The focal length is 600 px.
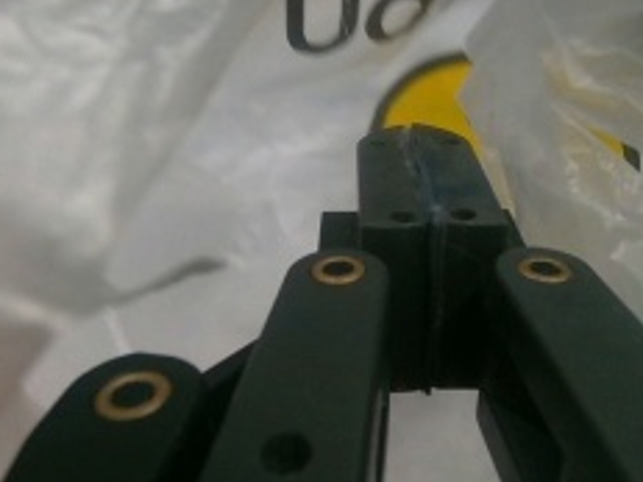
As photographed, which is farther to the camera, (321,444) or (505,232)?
(505,232)

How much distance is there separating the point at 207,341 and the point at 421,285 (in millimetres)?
150

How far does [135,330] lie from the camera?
231 millimetres

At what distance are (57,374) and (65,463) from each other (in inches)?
7.15

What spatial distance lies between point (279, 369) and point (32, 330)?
20.1 centimetres

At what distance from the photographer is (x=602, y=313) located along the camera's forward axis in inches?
2.65

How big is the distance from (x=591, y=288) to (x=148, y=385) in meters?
0.053

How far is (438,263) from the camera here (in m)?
0.089

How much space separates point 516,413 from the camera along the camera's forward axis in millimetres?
80

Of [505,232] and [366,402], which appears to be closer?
[366,402]

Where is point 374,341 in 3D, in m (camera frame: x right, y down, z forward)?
(0.006, 0.011, 0.065)

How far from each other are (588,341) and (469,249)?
0.092 ft

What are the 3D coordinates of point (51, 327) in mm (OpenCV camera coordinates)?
(-99, 32, 234)

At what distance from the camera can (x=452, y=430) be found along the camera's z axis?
0.196m

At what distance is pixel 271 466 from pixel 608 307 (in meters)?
0.043

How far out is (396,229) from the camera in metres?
0.088

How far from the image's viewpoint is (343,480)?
0.047m

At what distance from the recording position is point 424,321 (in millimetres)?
92

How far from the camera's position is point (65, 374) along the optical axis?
8.58 inches

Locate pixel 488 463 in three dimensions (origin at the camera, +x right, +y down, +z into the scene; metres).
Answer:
(0.052, 0.069, 0.187)

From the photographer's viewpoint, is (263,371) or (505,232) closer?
(263,371)
